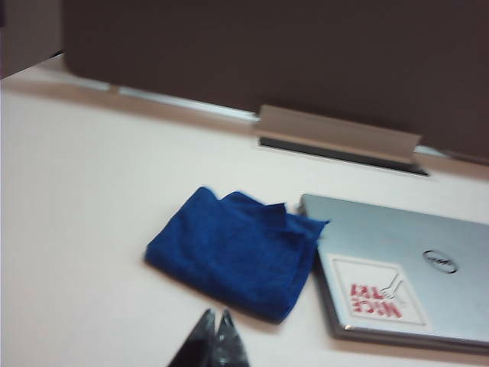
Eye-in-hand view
How far does the hand have to reach forward to get level with the laptop at <403, 274>?
Answer: Around 9.1in forward.
To get my fingers lined up with the laptop at <403, 274>, which way and how far do I move sideways?
Answer: 7.0in to the right, more or less.
